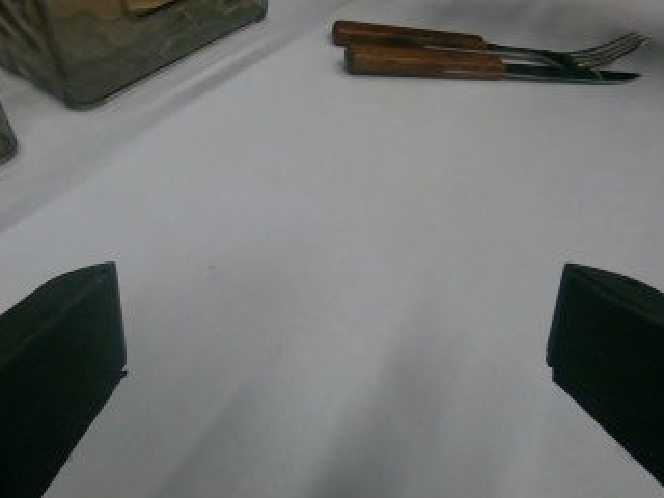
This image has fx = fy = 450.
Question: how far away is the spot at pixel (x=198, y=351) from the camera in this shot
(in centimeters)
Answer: 13.8

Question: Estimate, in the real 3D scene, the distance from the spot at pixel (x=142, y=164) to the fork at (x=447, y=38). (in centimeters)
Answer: 20.6

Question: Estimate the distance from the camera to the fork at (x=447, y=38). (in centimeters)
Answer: 28.6

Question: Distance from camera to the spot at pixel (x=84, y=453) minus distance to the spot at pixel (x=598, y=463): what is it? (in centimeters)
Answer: -2.7

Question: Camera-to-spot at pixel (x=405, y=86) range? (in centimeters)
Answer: 26.2

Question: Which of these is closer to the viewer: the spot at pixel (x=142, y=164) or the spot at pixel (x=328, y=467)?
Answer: spot at pixel (x=328, y=467)

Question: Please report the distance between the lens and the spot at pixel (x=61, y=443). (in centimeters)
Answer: 6.3

